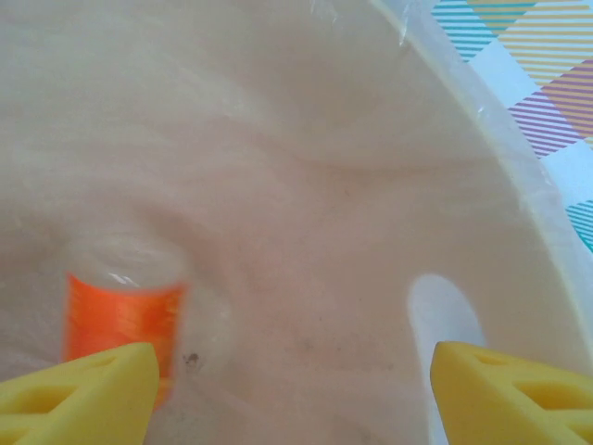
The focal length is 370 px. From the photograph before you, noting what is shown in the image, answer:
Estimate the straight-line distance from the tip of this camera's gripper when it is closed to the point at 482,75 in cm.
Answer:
55.0

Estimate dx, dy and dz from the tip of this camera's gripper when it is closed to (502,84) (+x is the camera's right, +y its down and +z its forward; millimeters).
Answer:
(291, -227, 404)

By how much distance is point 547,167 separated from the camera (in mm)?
525

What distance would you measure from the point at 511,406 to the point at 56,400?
0.085 meters

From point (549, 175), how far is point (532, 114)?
99 mm

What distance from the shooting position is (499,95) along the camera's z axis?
1.665 feet

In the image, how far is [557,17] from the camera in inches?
16.28

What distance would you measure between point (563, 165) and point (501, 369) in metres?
0.564

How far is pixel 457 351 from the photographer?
0.081m

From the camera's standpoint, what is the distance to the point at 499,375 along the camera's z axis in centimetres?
7.0

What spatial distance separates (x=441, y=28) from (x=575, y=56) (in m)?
0.166

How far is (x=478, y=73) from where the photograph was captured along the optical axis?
0.508 metres

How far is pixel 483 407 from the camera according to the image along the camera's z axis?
0.238 ft

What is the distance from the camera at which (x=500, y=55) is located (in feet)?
1.561

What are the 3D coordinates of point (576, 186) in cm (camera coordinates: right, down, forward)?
(40.8, -5.3, 51.4)

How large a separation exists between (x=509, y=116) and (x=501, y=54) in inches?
3.47

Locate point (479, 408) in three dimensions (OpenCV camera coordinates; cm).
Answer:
(3.9, 3.8, 7.4)

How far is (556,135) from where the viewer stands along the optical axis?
491mm

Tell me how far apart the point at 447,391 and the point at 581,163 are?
0.552 m

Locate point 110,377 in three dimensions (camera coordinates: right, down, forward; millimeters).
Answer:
(-35, 30, 71)
